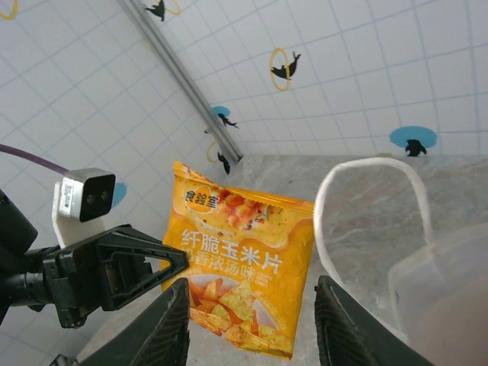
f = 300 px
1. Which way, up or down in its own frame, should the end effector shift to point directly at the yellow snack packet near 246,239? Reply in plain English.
For pointing at the yellow snack packet near 246,239, the required vertical shift in the gripper's own frame is down.
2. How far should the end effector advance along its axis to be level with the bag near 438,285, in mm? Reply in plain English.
The bag near 438,285 lies ahead of the gripper tips, along the gripper axis, by 79 mm.
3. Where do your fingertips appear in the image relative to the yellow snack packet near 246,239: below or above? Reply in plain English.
In the image, the fingertips are below the yellow snack packet near 246,239.
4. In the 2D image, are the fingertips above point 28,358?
Yes.
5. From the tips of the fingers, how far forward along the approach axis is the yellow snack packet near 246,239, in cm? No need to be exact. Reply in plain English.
The approach depth from the fingertips to the yellow snack packet near 246,239 is about 12 cm.
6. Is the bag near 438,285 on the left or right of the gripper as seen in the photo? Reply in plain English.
The side of the gripper that the bag near 438,285 is on is the right.
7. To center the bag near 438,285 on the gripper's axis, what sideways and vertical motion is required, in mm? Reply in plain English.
To center the bag near 438,285 on the tool axis, the gripper moves 125 mm to the right and 75 mm down.
